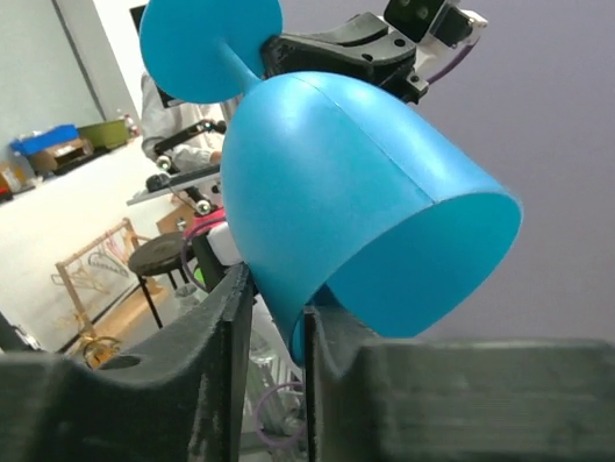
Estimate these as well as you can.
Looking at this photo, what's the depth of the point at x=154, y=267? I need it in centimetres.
That's 184.6 cm.

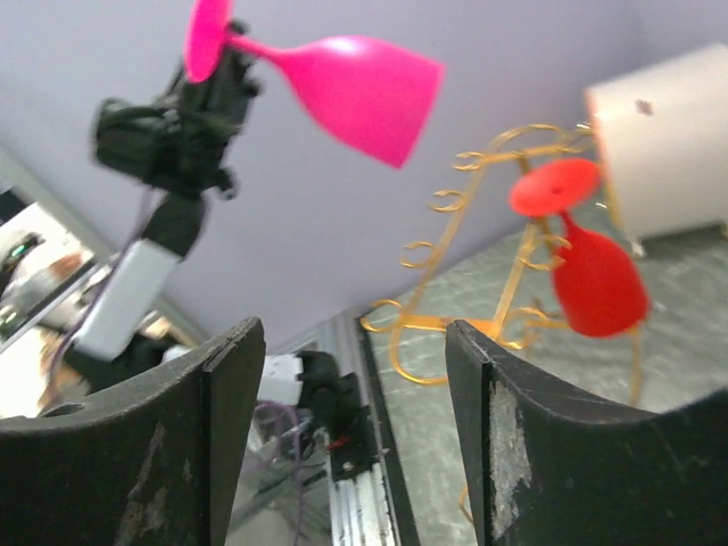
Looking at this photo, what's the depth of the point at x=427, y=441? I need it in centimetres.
That's 65.8 cm.

